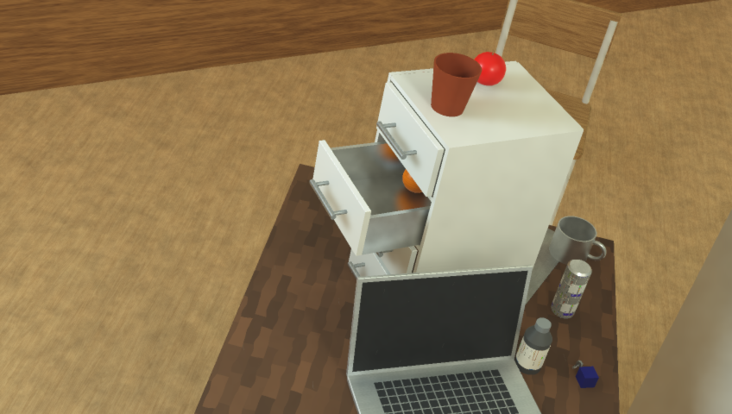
How far back from the lens is pixel (544,292), in m? A rough figure will do.
Roughly 2.2 m.
please estimate depth for the cup near (451,87)
(Unit: m) A rough figure will do.
1.7 m, roughly.
Work out how far the laptop near (439,342) is from the mug near (574,241). (Unit: m) A rough figure will do.
About 0.5 m.
the mug near (574,241) further than 3.1 m from cam
True or false?
false
